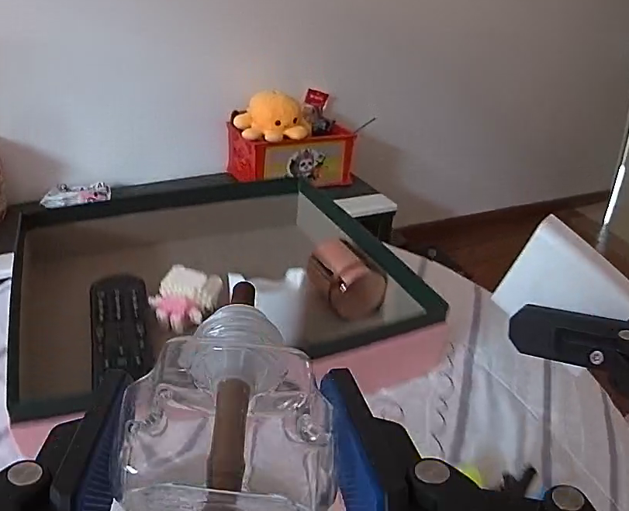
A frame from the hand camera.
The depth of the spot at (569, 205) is 8.8 feet.
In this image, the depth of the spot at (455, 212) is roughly 6.9 feet.
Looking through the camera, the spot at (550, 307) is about 0.5 feet away.
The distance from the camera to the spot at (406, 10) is 4.9 feet.
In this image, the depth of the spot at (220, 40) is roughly 4.1 feet.
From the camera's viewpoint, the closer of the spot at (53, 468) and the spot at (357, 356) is the spot at (53, 468).
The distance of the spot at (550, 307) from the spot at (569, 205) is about 9.7 feet.
